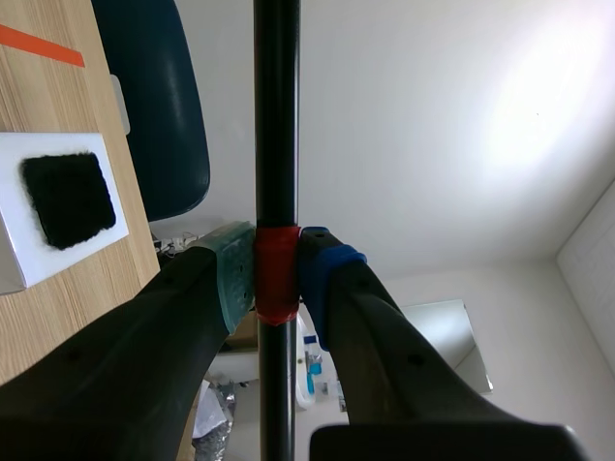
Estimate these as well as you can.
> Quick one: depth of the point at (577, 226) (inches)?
Somewhere near 92.2in.
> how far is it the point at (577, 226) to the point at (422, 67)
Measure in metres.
It's about 1.703m.
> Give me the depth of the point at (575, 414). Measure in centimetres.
Somewhere near 223.5cm.
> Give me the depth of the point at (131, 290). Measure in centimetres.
Close to 55.4cm.
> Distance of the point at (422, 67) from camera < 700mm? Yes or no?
No
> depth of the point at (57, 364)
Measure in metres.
Looks like 0.061m.
